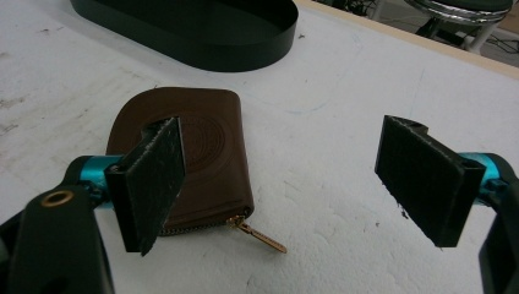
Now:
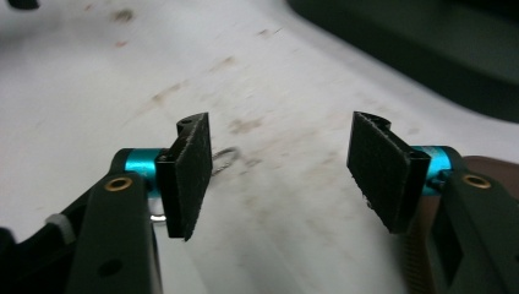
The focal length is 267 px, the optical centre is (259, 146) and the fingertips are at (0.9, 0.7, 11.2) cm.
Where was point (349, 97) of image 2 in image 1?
[111, 71]
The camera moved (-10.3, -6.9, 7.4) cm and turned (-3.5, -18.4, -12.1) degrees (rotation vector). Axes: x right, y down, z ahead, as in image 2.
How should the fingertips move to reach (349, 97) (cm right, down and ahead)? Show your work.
Match in image 1: (111, 71)
Lens distortion: small
Corrected for the turn = (111, 71) rotated by (3.5, 18.4, 12.1) degrees = (225, 43)
Shift in x = 225 - 349 = -124 px
Pixels from centre = 225 - 259 = -34 px
Depth = (focal length * move right - pixels from centre * move ahead) / shift = (267 * (-10.3) - (-34) * 7.4) / (-124) = (-2750.1 - (-251.6)) / (-124) = -2498.5 / (-124) = 20.1 cm
Right of the camera = (x - centre x) * depth / focal length = (349 - 259) * 20.1 / 267 = 6.8 cm
Down from the camera = (y - centre y) * depth / focal length = (97 - 146) * 20.1 / 267 = -3.7 cm
From the fingertips = (right, down, depth) - fingertips = (6.8, -3.7, 20.1) - (0.9, 0.7, 11.2) = (5.9, -4.4, 8.9) cm
Between the fingers? no
